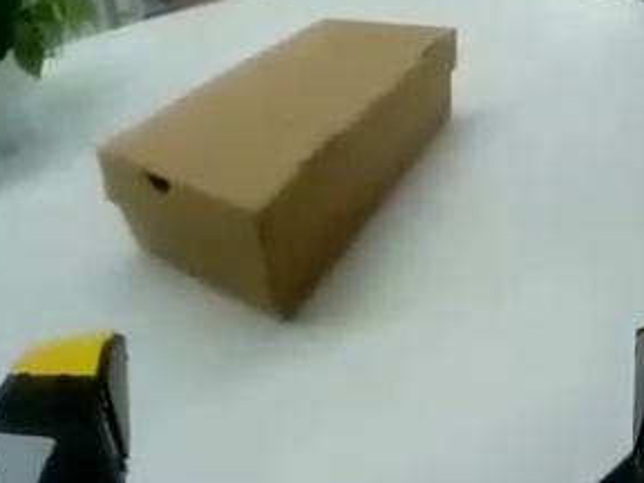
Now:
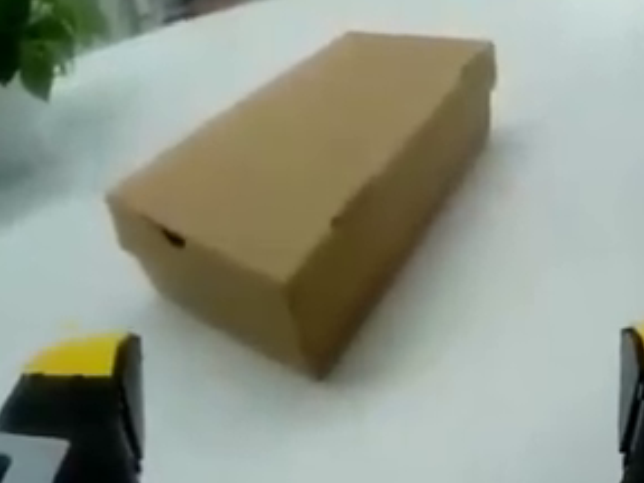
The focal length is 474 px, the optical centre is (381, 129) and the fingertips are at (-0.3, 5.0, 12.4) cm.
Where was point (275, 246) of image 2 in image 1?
[249, 183]
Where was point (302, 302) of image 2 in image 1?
[273, 236]
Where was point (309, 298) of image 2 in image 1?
[279, 233]
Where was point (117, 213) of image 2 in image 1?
[106, 166]
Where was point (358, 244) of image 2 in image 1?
[324, 192]
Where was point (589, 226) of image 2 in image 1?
[544, 198]
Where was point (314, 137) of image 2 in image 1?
[288, 101]
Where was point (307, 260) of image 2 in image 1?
[277, 194]
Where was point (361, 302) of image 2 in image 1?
[326, 252]
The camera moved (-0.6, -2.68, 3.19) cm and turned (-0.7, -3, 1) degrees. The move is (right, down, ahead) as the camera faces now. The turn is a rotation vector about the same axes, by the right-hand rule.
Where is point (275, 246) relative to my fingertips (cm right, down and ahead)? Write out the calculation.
Same point in image 1: (249, 183)
Lens distortion: small
With the camera's turn undone = (249, 183) rotated by (0.7, 3, -1) degrees = (276, 179)
Disparity in y = 179 - 246 = -67 px
Pixels from centre = 179 - 129 = 50 px
Depth = (focal length · move down - pixels from centre · move ahead) / disparity = (474 · (-2.68) - 50 · 3.19) / (-67) = (-1270.32 - 159.5) / (-67) = -1429.82 / (-67) = 21.3 cm
Right of the camera ≈ -5.0 cm
Down from the camera ≈ 5.5 cm
Offset = (right, down, depth) - fingertips = (-5.0, 5.5, 21.3) - (-0.3, 5.0, 12.4) = (-4.7, 0.5, 8.9) cm
Would closing now pinch that exact spot? no
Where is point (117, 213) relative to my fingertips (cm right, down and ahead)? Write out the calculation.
Same point in image 1: (106, 166)
Lens distortion: too large to triangulate
Depth by eye ≈ 25.7 cm
Right of the camera ≈ -16.4 cm
Down from the camera ≈ 5.2 cm
Offset = (right, down, depth) - fingertips = (-16.4, 5.2, 25.7) - (-0.3, 5.0, 12.4) = (-16.1, 0.2, 13.3) cm
Would closing now pinch that exact spot? no
